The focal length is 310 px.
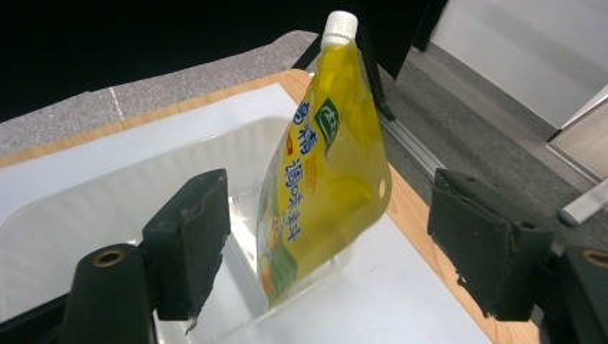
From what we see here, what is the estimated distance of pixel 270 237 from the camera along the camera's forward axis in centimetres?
22.8

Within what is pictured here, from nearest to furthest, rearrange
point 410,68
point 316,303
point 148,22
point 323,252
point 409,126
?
point 323,252, point 316,303, point 148,22, point 409,126, point 410,68

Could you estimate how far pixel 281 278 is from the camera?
0.213 meters

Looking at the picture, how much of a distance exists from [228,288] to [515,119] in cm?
157.4

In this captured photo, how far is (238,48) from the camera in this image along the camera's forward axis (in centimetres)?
134.9

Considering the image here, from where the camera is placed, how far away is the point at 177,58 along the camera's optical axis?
4.015ft

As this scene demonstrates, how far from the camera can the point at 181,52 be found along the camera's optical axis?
3.987 feet

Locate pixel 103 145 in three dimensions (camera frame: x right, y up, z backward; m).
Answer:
(-0.241, 0.033, -0.375)

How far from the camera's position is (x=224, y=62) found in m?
1.496

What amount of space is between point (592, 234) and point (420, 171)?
0.615m

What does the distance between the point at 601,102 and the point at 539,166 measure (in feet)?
1.328

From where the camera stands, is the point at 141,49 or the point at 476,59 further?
the point at 476,59

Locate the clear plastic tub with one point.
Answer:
(92, 215)

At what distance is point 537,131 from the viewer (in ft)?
4.451

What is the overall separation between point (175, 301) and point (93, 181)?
8.54 inches

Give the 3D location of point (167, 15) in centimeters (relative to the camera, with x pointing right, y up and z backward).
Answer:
(-47.0, 54.8, -107.2)

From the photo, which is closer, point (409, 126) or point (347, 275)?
point (347, 275)

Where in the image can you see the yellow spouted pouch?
(326, 164)

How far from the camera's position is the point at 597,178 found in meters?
1.231
